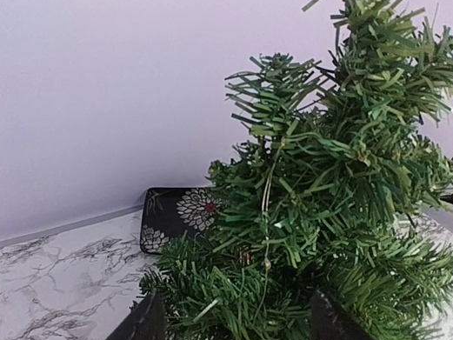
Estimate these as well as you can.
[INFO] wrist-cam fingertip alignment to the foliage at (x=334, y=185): Right: 35 millimeters, then up: 35 millimeters
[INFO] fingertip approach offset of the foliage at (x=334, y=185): 26 millimeters
